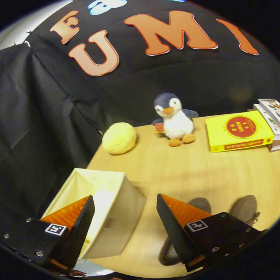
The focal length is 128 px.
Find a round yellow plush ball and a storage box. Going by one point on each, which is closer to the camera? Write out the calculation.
Round yellow plush ball: at (119, 138), depth ≈ 53.3 cm
Storage box: at (109, 210), depth ≈ 21.2 cm
Comparison: 21.2 < 53.3
Closer to the camera: storage box
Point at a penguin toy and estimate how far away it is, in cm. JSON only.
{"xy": [176, 120], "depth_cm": 44.3}
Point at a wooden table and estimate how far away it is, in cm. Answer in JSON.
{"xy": [183, 171], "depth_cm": 38.7}
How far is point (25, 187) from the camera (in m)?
0.584
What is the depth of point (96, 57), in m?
0.531
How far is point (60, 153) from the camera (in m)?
0.834
